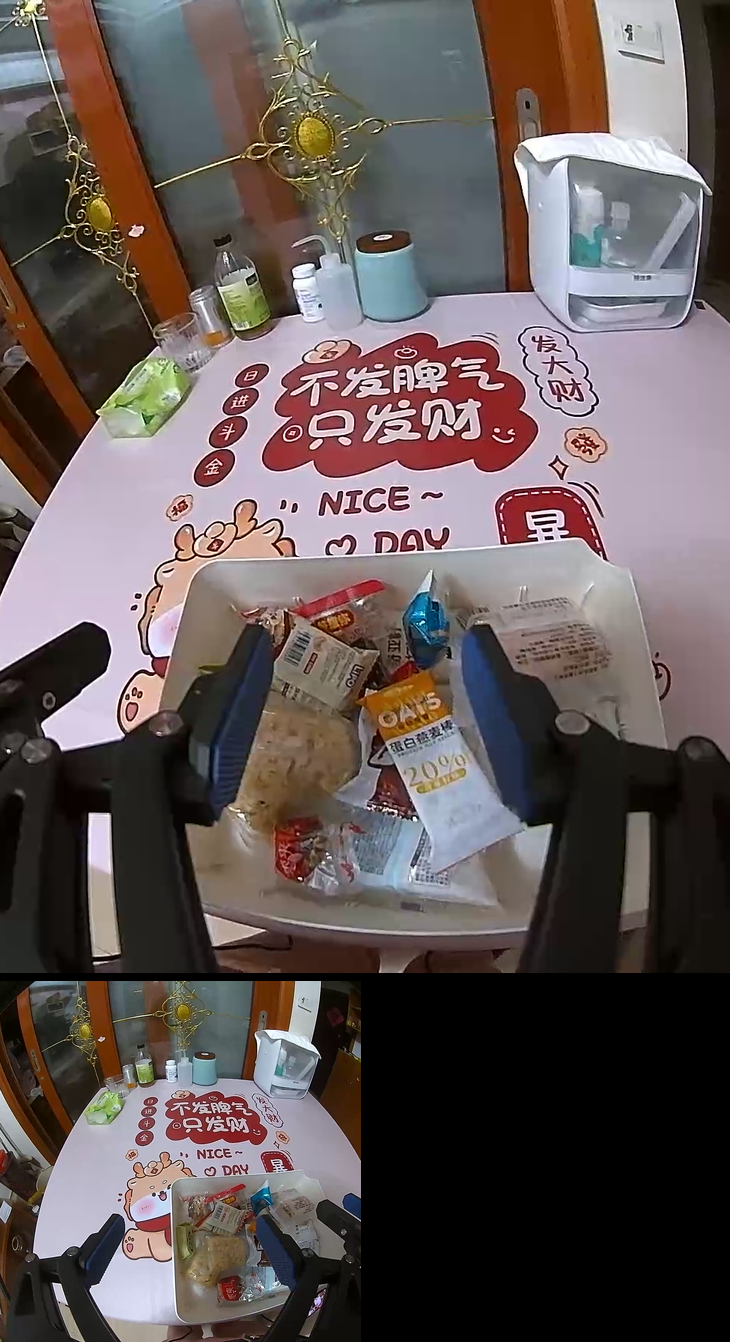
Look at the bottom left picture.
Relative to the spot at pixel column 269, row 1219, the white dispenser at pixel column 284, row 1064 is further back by 42.2 cm.
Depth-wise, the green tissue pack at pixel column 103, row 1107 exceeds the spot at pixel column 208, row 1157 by 10.3 cm.
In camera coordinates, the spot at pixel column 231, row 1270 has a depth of 23.5 cm.
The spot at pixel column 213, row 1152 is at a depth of 44.6 cm.
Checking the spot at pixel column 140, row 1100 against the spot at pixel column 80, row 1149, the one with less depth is the spot at pixel column 80, row 1149.
